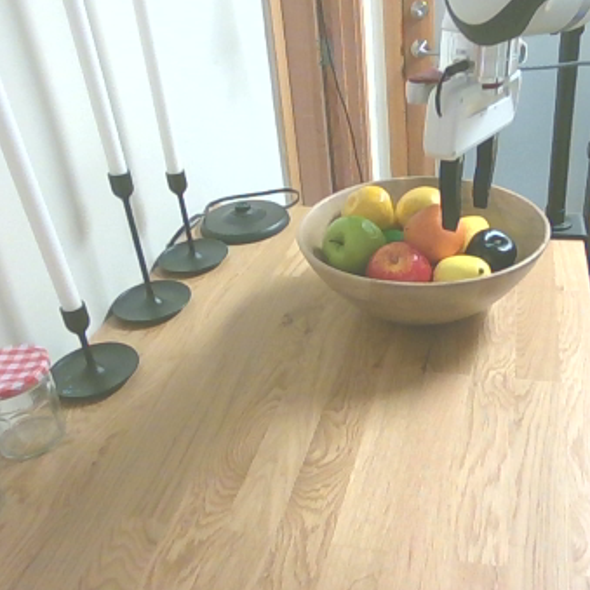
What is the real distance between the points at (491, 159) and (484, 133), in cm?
6.9
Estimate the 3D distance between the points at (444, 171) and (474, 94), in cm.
9.0
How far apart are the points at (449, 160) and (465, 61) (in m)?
0.106
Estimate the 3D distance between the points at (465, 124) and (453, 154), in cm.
3.7
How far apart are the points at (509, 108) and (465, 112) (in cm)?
13.3
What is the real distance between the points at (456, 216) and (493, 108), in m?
0.132
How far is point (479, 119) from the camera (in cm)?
76.9
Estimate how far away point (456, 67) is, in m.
0.720
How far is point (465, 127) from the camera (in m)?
0.740
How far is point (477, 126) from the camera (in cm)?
76.9
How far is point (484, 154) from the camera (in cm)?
85.3
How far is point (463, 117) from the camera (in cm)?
73.0
